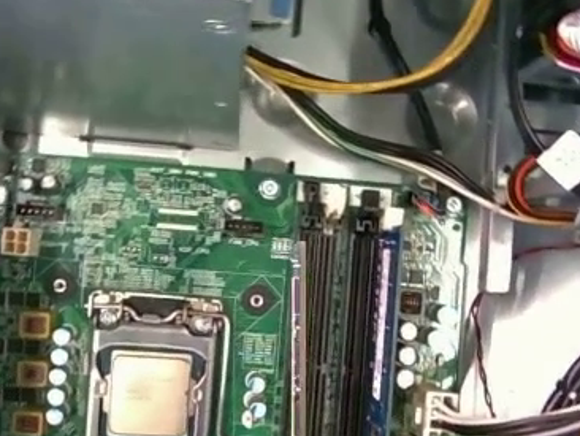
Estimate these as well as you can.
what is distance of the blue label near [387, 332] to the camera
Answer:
9.0 in
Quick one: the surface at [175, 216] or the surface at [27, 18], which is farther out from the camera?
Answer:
The surface at [175, 216]
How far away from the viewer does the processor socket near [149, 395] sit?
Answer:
9.0 in
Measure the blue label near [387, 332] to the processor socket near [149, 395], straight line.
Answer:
3.6 in
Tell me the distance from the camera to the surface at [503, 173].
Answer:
10.2 in
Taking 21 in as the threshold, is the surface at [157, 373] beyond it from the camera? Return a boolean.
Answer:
False
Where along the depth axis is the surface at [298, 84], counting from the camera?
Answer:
8.9 in
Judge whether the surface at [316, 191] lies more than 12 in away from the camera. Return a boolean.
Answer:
False
